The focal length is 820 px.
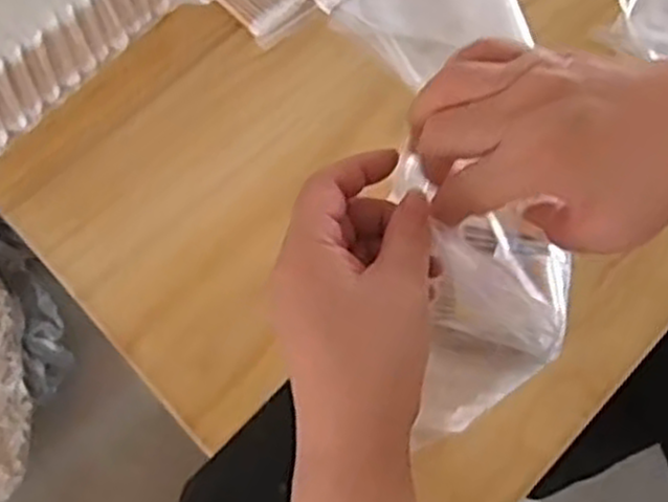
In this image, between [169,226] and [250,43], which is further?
[250,43]

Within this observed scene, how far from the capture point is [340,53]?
0.675m

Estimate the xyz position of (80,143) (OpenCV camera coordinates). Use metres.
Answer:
(-0.200, -0.086, 0.632)

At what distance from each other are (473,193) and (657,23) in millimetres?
424

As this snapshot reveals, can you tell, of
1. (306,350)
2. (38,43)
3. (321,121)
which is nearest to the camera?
(306,350)

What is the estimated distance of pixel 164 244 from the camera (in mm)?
604

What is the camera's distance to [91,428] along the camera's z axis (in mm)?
1060

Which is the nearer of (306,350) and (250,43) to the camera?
(306,350)

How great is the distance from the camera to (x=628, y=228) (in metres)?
0.368

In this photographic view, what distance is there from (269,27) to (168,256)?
218 millimetres

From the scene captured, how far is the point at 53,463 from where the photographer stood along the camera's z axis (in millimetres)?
1014

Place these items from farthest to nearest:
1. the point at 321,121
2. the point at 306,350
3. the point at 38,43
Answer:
the point at 321,121
the point at 38,43
the point at 306,350

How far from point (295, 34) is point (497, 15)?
0.590 ft

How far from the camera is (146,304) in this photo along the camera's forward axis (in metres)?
0.583

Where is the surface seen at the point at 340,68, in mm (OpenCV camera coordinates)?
(5, -152, 669)

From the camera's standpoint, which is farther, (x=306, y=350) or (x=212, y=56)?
(x=212, y=56)

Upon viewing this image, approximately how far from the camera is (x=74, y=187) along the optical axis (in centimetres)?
61.6

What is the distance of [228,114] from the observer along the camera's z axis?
648 mm

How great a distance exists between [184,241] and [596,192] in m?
0.334

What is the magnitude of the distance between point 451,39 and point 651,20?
0.569ft

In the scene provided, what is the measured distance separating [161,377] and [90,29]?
0.904 ft

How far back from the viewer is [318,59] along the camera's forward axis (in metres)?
0.669

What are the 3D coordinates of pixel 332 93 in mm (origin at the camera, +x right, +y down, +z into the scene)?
(-2, -129, 658)
